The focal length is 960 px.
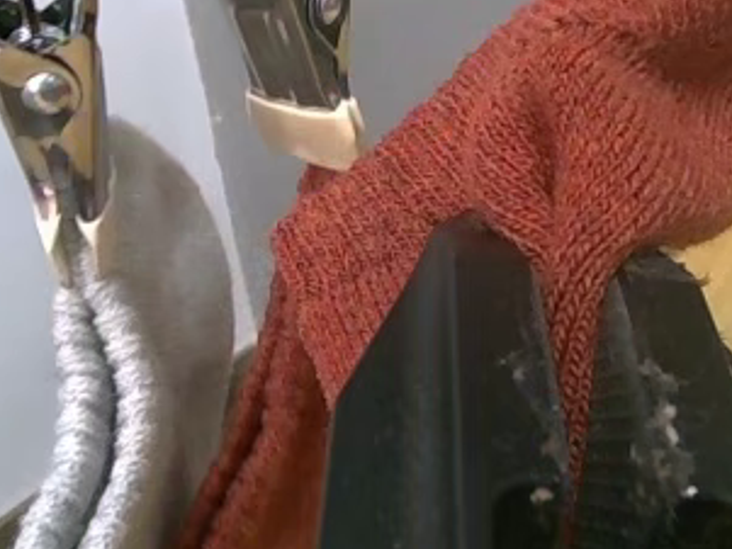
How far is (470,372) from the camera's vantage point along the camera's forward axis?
2.68 inches

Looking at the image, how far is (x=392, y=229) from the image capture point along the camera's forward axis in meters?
0.096

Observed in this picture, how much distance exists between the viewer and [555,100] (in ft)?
0.271

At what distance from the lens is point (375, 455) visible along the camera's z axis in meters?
0.065

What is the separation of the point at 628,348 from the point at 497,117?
26 millimetres

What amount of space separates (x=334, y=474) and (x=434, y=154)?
3.8 centimetres

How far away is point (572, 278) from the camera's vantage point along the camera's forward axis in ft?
0.259

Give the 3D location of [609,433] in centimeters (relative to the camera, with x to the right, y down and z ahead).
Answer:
(1.8, 1.2, 7.1)

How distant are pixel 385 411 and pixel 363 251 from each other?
0.033 meters

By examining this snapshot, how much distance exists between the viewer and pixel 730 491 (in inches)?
2.43

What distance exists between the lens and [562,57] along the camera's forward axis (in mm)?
83

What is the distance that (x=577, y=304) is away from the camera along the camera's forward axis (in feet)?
0.257

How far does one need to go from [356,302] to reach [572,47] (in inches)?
1.32

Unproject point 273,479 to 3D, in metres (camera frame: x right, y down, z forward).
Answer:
(-0.011, 0.024, 0.118)
